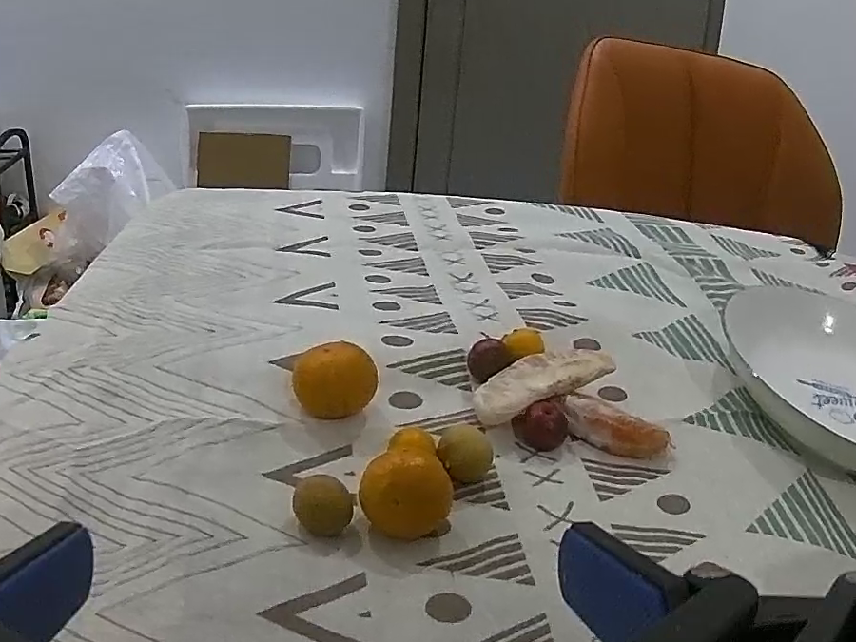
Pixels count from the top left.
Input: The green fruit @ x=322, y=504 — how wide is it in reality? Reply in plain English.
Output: It measures about 26 mm.
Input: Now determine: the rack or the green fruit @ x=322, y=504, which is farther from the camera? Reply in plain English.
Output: The rack is the farther one.
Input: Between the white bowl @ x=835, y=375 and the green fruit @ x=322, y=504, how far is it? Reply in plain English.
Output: They're about 395 mm apart.
